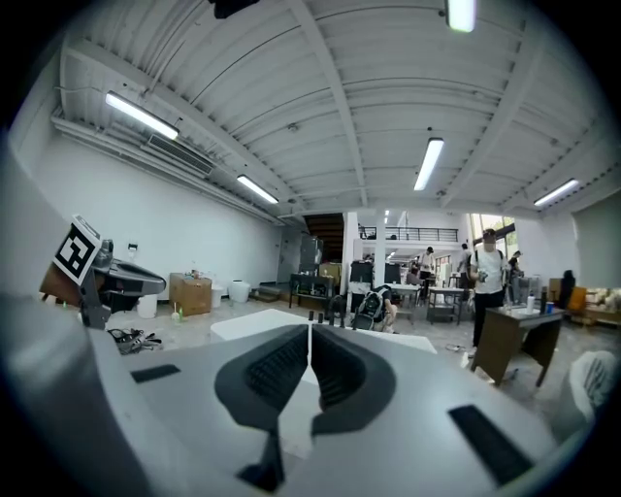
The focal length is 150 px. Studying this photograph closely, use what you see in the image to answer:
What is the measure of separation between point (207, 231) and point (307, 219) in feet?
8.975

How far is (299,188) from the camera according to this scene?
3186 millimetres

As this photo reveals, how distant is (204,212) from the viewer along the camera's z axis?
2.824 metres

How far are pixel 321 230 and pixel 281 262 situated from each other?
1.944 m

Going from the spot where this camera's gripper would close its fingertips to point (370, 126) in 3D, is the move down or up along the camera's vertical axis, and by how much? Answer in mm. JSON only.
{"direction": "up", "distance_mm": 1544}

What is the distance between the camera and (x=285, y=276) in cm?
531.7

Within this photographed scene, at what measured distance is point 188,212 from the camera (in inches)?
99.01

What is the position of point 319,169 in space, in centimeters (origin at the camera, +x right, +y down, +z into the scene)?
(14.4, -143.1, 241.7)

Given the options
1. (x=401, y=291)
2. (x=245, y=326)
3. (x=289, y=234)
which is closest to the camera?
(x=245, y=326)

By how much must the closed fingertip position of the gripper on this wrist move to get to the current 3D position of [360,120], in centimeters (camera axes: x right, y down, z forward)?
(57.7, -155.9, 123.4)

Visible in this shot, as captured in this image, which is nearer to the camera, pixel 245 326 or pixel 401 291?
pixel 245 326

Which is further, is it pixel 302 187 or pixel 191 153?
pixel 302 187

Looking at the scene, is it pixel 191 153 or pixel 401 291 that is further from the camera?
pixel 401 291

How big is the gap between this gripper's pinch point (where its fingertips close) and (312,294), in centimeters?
356.2

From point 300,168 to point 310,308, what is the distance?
126.22 inches

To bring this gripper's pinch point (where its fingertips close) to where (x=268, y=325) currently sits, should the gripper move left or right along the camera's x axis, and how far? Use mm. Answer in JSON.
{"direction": "left", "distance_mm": 340}

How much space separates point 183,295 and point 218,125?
2594 millimetres

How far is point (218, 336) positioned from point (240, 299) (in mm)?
2906

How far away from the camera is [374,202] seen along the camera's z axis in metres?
3.183

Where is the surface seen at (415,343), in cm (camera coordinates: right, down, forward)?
(71.4, 64.0, 77.9)

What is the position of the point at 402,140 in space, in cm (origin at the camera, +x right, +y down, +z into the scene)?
(119.2, -144.2, 148.3)

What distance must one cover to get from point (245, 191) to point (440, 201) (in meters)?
4.578

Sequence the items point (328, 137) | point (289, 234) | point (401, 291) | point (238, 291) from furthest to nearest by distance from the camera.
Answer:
1. point (289, 234)
2. point (238, 291)
3. point (401, 291)
4. point (328, 137)

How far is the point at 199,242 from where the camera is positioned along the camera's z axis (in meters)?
2.782

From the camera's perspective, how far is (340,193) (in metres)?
3.190

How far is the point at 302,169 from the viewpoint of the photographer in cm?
245.6

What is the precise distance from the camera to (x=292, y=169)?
247.7cm
